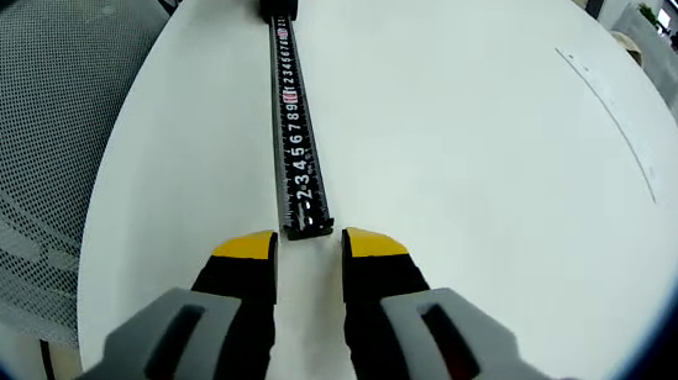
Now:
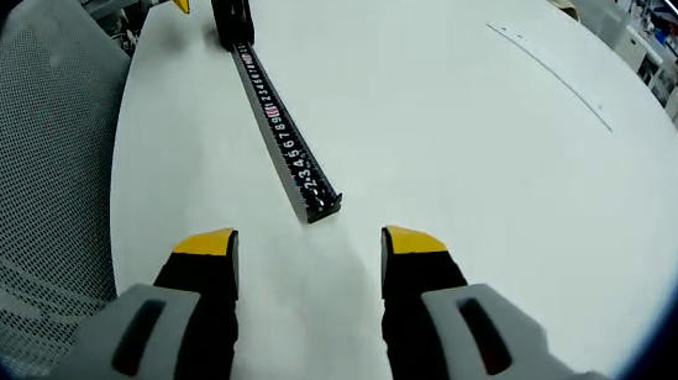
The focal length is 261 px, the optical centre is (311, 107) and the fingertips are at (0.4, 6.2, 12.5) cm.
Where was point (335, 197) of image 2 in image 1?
[326, 219]
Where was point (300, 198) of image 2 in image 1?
[286, 208]
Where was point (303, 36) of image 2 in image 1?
[352, 20]
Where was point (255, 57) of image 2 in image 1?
[291, 33]
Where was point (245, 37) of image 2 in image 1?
[286, 11]
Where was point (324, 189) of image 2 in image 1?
[317, 205]
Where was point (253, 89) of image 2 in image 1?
[277, 68]
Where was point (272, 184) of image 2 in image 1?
[264, 182]
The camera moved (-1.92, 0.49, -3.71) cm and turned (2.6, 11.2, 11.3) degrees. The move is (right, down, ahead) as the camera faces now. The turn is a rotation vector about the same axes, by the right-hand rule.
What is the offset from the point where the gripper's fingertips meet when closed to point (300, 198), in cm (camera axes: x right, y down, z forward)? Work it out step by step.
Same point in image 1: (286, 208)
Lens distortion: small
With the camera's turn undone = (286, 208) rotated by (-2.6, -11.2, -11.3) degrees = (255, 234)
Parallax in x = 255 − 300 = -45 px
Pixels from centre = 255 − 311 = -56 px
Depth = (focal length × move right − pixels from centre × move ahead) ÷ parallax = (261 × (-1.92) − (-56) × (-3.71)) ÷ (-45) = (-501.12 − 207.76) ÷ (-45) = -708.88 ÷ (-45) = 15.8 cm
Right of the camera ≈ -0.7 cm
Down from the camera ≈ 5.7 cm
From the fingertips = (right, down, depth) − fingertips = (-0.7, 5.7, 15.8) − (0.4, 6.2, 12.5) = (-1.1, -0.5, 3.3) cm
Would closing now pinch that exact spot? no
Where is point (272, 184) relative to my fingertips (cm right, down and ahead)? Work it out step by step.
Same point in image 1: (264, 182)
Lens distortion: small
With the camera's turn undone = (264, 182) rotated by (-2.6, -11.2, -11.3) degrees = (226, 213)
Parallax in x = 226 − 272 = -46 px
Pixels from centre = 226 − 311 = -85 px
Depth = (focal length × move right − pixels from centre × move ahead) ÷ parallax = (261 × (-1.92) − (-85) × (-3.71)) ÷ (-46) = (-501.12 − 315.35) ÷ (-46) = -816.47 ÷ (-46) = 17.7 cm
Right of the camera ≈ -2.8 cm
Down from the camera ≈ 5.4 cm
From the fingertips = (right, down, depth) − fingertips = (-2.8, 5.4, 17.7) − (0.4, 6.2, 12.5) = (-3.2, -0.8, 5.2) cm
Would closing now pinch that exact spot? no
